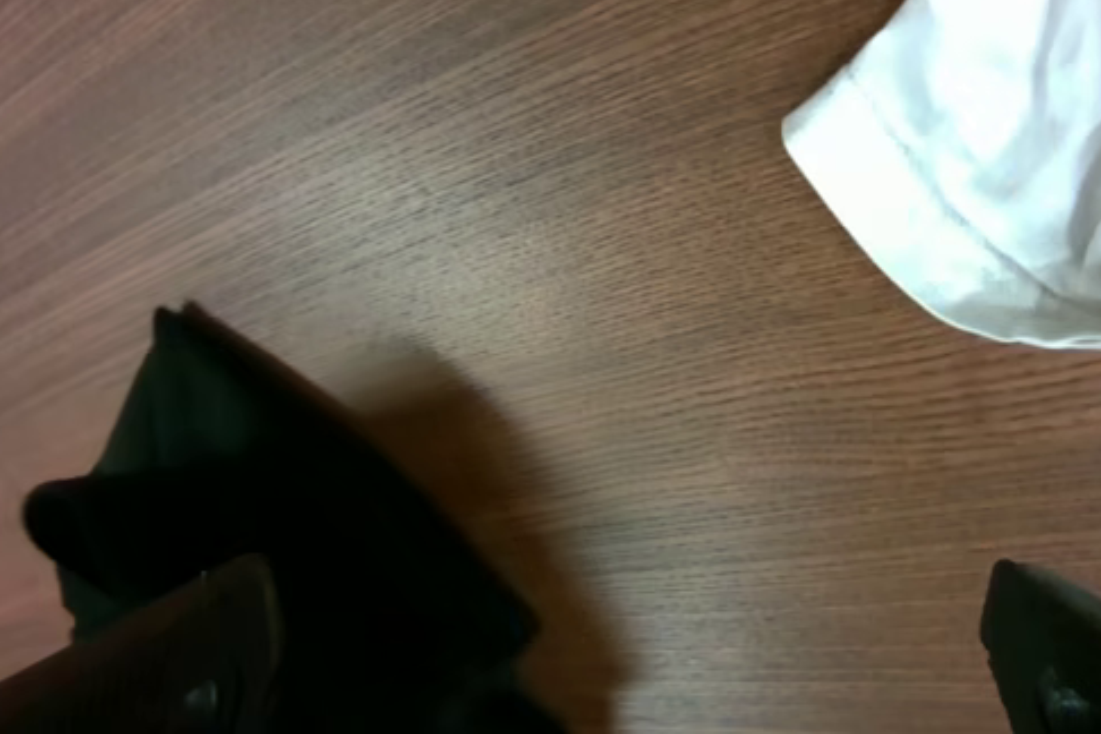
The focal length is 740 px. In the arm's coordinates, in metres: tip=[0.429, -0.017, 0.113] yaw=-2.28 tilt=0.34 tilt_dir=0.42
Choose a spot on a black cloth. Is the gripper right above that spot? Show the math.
Black cloth: pixel (234, 474)
Spot straight below the gripper: (783, 331)
Error right in the picture ≈ -0.210 m
Error up in the picture ≈ -0.079 m
Picture right, in the arm's axes = (cos(yaw), sin(yaw)) = (cos(-2.28), sin(-2.28)) = (-0.651, -0.759)
Picture up, in the arm's axes = (-sin(yaw), cos(yaw)) = (0.759, -0.651)
Move = error right × picture right + error up × picture up = -0.210 × (-0.651, -0.759) + (-0.079) × (0.759, -0.651) = (0.077, 0.211) m
New position = tip + move = (0.429, -0.017) + (0.077, 0.211) = (0.506, 0.194) m
Length of the move = √(0.077² + 0.211²) = 0.225 m
Lined up (within 0.02 m)? 0.225 ≥ 0.02, so no
